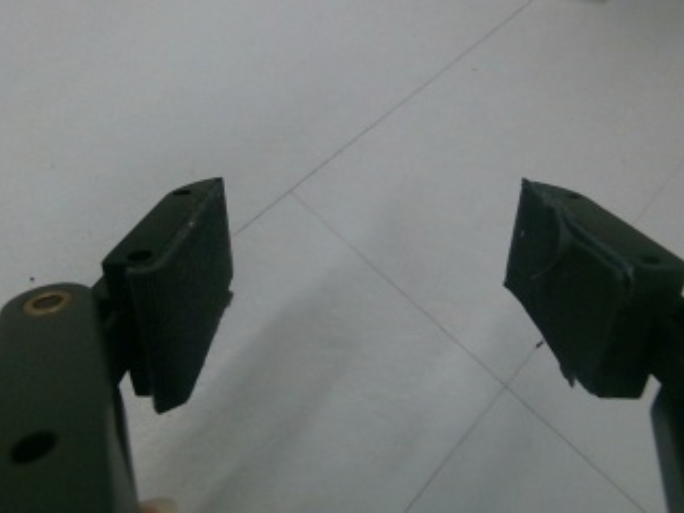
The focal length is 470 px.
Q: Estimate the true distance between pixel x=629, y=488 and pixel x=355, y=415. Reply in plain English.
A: The direct distance between pixel x=629, y=488 and pixel x=355, y=415 works out to 76 mm.
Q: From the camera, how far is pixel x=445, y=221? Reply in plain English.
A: The picture puts pixel x=445, y=221 at a depth of 158 mm.
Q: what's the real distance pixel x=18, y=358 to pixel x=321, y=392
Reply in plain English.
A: The straight-line distance between pixel x=18, y=358 and pixel x=321, y=392 is 82 mm.
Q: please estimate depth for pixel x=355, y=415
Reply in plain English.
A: The distance from the camera to pixel x=355, y=415 is 130 mm.
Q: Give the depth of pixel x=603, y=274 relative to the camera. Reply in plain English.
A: Pixel x=603, y=274 sits 78 mm from the camera.
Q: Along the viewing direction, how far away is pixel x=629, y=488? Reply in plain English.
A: From the viewpoint of this photo, pixel x=629, y=488 is 125 mm away.
